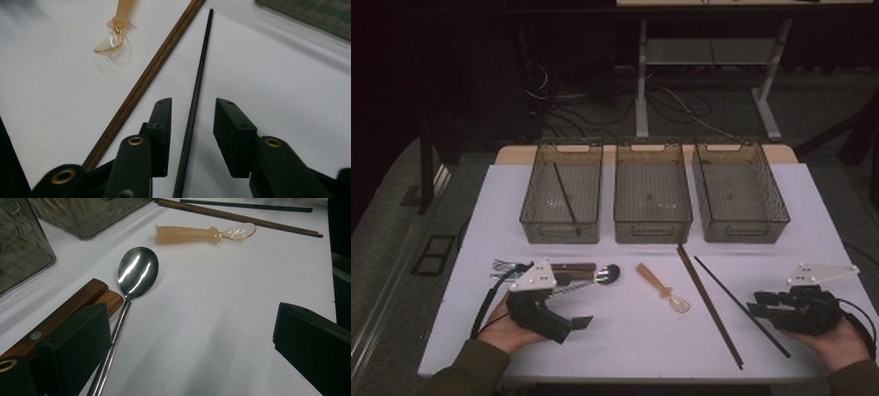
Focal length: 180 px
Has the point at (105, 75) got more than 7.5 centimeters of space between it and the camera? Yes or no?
yes

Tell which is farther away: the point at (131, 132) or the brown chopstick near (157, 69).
the brown chopstick near (157, 69)

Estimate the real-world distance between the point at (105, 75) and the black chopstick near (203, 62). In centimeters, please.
9.5 centimeters

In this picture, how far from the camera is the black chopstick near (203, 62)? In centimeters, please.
16.4 centimeters

